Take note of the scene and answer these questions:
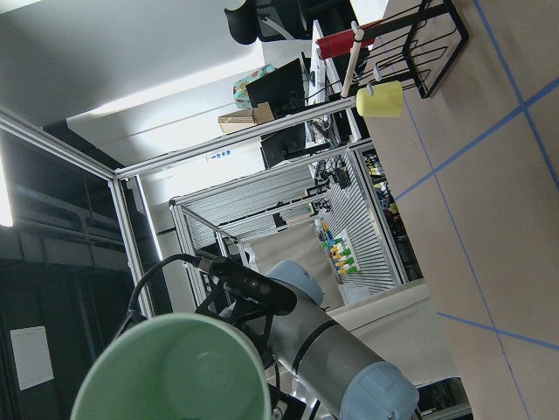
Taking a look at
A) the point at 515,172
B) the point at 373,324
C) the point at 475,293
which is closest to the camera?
the point at 515,172

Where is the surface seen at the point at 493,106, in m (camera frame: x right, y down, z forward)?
(0.363, -0.174, 0.683)

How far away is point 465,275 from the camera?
39.82 inches

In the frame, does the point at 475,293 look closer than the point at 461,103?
No

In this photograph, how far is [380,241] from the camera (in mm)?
2005

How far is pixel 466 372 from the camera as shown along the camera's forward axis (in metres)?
1.220

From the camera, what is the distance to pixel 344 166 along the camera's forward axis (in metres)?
2.230

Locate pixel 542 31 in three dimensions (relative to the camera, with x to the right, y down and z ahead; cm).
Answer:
(34.5, -23.2, 52.5)

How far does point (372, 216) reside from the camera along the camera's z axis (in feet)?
6.629

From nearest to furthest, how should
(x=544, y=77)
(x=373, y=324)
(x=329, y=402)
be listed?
(x=329, y=402) < (x=544, y=77) < (x=373, y=324)

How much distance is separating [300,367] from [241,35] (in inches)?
121.27

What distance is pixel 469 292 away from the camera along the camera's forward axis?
1.014 m

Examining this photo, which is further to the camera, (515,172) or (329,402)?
(515,172)

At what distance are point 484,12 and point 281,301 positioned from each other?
1.830 feet

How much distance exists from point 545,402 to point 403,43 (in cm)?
82.4

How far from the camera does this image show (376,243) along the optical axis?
210.2 centimetres

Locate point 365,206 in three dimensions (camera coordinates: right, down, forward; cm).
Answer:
(44.3, -1.7, 206.3)

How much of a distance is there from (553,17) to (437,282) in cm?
87.6

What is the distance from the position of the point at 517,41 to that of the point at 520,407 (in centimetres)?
81.2

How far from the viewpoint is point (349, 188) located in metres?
2.311

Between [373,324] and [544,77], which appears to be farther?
[373,324]

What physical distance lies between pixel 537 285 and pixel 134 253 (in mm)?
1159

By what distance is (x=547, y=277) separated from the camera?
683 millimetres
